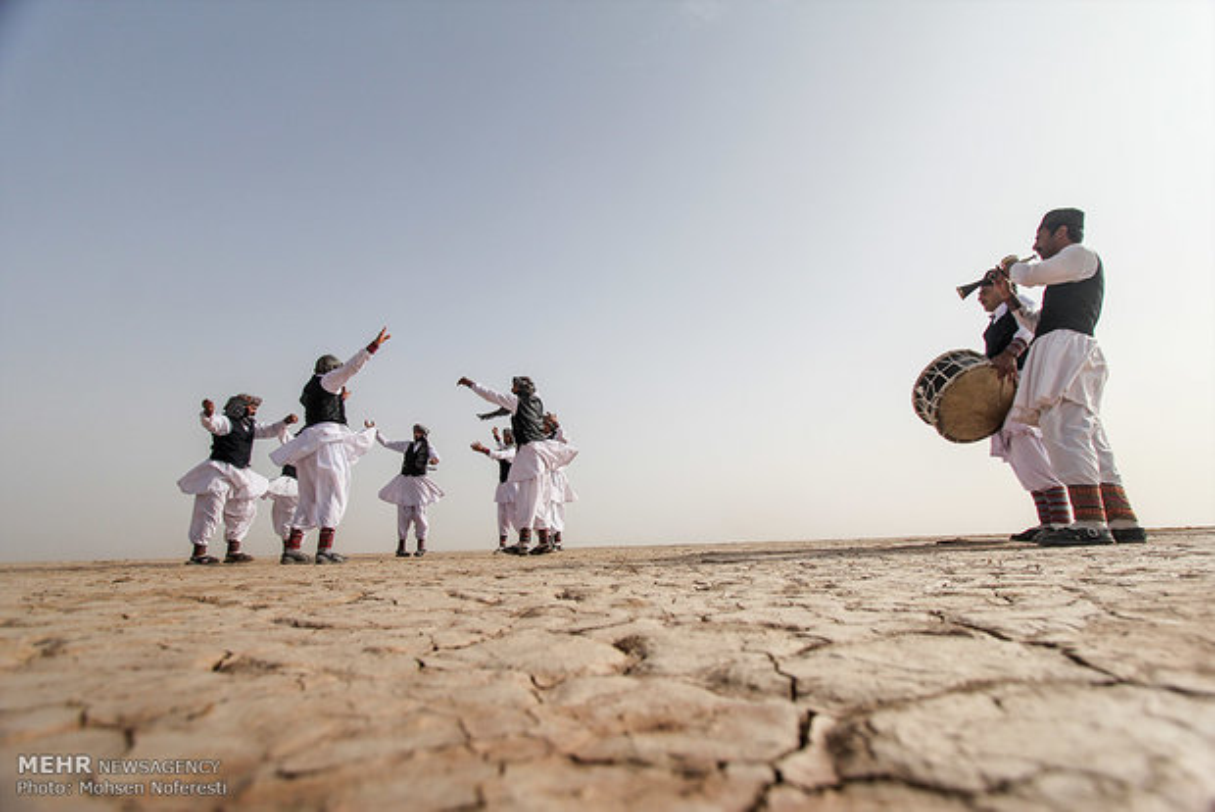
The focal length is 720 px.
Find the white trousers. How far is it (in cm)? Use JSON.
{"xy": [322, 487], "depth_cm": 476.2}
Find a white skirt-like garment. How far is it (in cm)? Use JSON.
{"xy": [324, 438], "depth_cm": 474.8}
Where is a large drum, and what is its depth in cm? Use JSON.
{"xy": [963, 397], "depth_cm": 434.6}
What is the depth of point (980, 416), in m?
4.448
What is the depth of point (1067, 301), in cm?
387.4
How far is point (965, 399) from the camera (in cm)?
435.5
